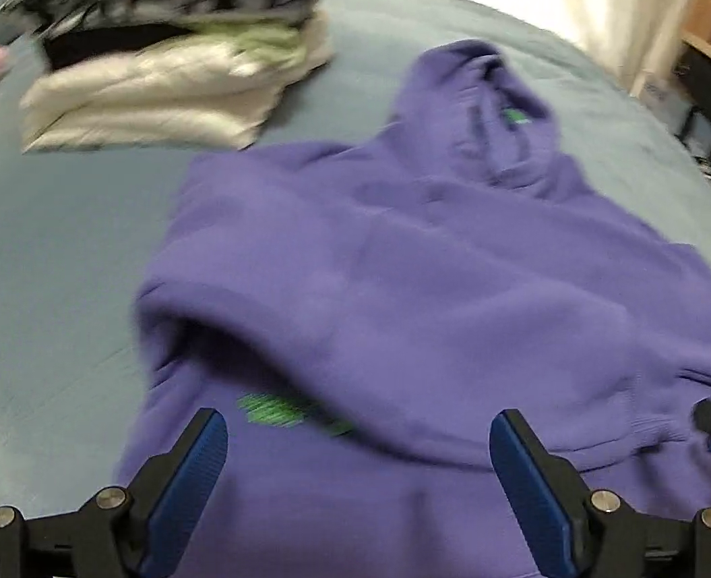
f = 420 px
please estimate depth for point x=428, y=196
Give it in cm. 31.6
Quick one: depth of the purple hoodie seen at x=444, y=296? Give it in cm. 23.0
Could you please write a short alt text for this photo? A robot gripper hovers over a partly folded purple garment, with a stack of folded fabric behind it.
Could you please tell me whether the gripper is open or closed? The gripper is open, with a clear gap between its two fingers.
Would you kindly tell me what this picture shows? A purple garment with a green design partly visible lies partly folded on a grey-green surface, with dark gripper fingers in the foreground and a pile of folded fabric in the background.
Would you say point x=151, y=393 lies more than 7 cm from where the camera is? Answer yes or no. yes
